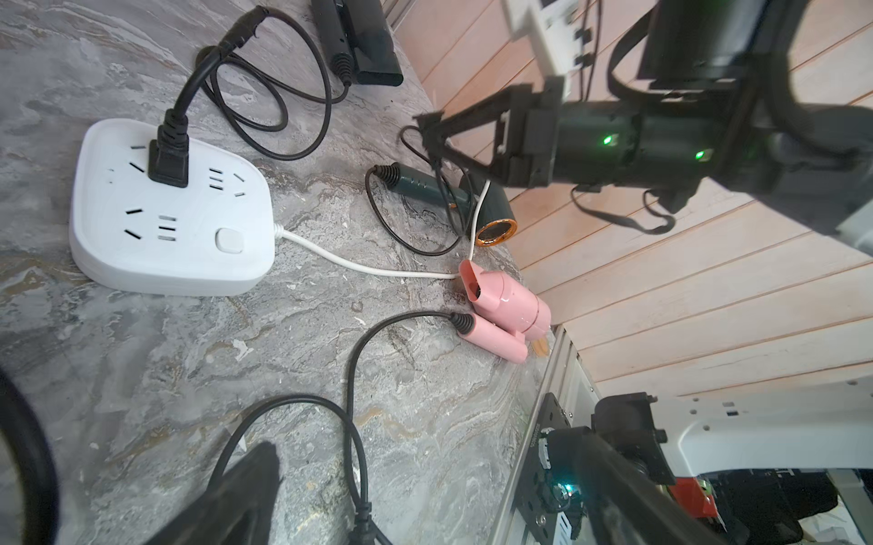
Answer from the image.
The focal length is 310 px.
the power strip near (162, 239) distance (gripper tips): 18 centimetres.
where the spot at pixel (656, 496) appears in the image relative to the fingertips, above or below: Below.
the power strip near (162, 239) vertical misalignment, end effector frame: 3 centimetres up.
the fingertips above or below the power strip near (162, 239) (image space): Below.
